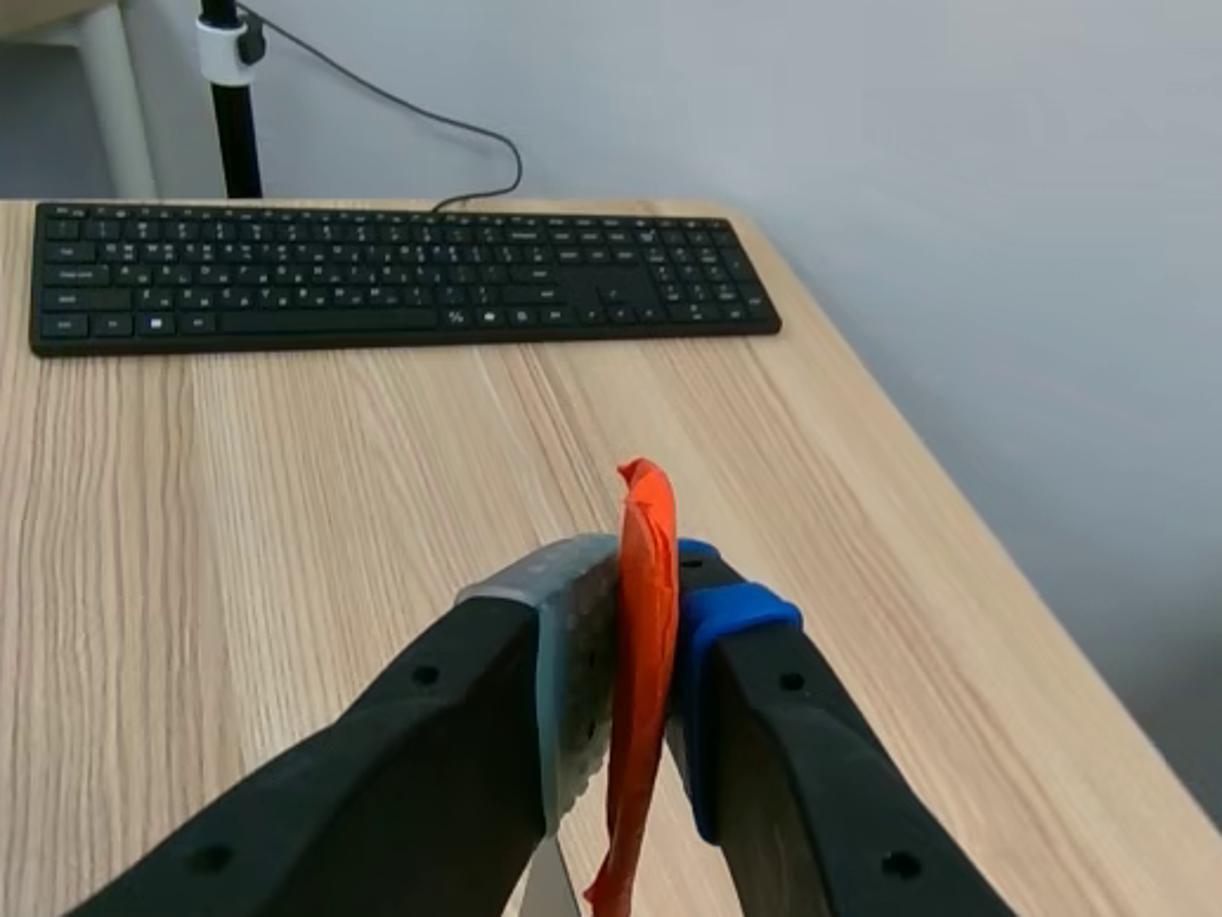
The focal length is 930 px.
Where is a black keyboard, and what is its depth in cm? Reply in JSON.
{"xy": [131, 275], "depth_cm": 48.0}
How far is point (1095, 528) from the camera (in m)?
0.788
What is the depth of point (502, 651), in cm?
9.2
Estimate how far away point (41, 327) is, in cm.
44.7
